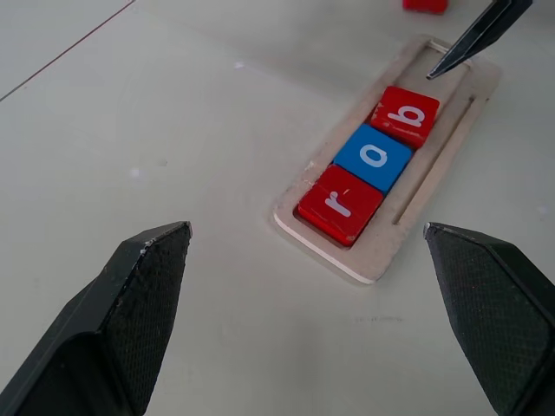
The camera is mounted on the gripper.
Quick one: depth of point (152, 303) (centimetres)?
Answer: 7 centimetres
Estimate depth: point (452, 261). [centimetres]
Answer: 9 centimetres
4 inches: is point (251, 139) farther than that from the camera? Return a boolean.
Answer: True
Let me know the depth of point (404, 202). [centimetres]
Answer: 17 centimetres
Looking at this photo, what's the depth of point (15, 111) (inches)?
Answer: 7 inches
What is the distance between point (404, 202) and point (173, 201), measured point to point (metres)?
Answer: 0.12 metres
